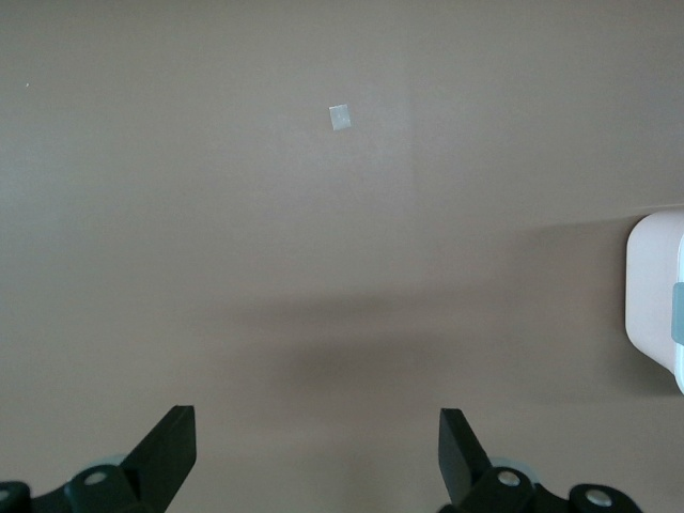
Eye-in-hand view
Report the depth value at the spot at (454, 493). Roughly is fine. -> approx. 5in
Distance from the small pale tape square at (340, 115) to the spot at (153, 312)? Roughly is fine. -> approx. 15in
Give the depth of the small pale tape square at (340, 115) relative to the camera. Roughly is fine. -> approx. 22in
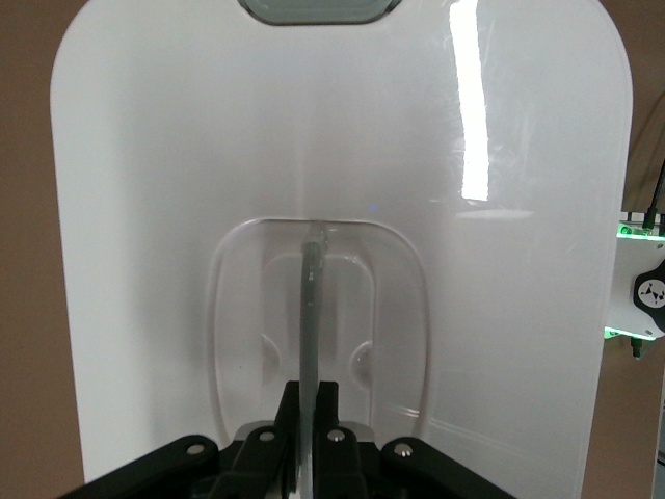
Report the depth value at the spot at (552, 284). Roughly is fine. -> approx. 7in
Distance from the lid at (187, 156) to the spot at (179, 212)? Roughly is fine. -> approx. 1in
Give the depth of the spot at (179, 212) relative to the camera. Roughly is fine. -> approx. 7in
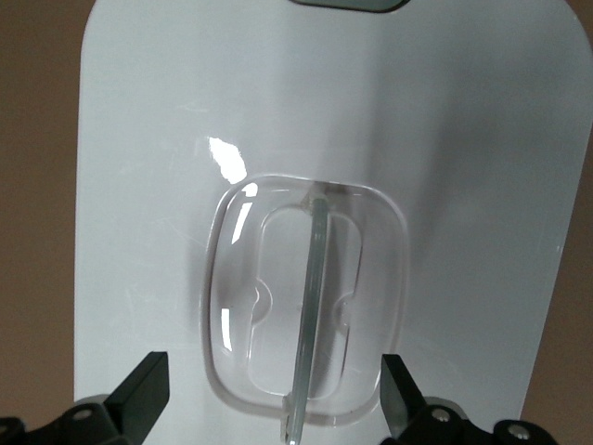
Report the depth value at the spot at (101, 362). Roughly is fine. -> approx. 7in
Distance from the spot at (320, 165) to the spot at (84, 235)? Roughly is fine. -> approx. 5in
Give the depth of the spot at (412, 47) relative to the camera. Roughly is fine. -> approx. 6in
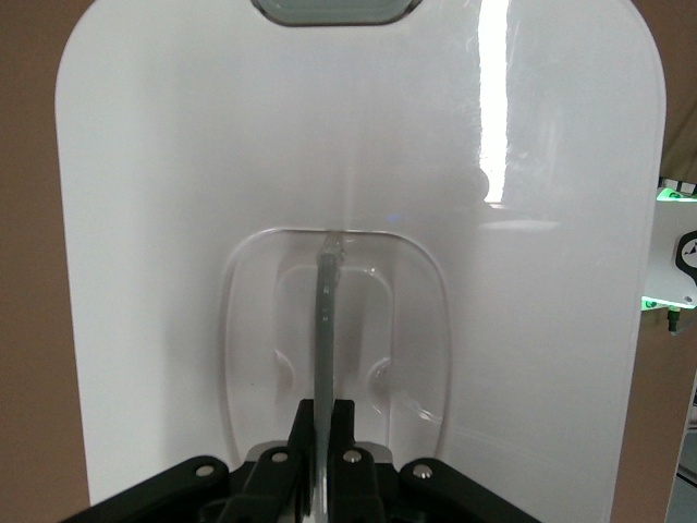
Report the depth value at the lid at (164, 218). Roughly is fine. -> approx. 7in
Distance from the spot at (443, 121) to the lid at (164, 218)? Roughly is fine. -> approx. 5in
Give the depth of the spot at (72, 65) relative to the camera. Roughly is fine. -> approx. 6in
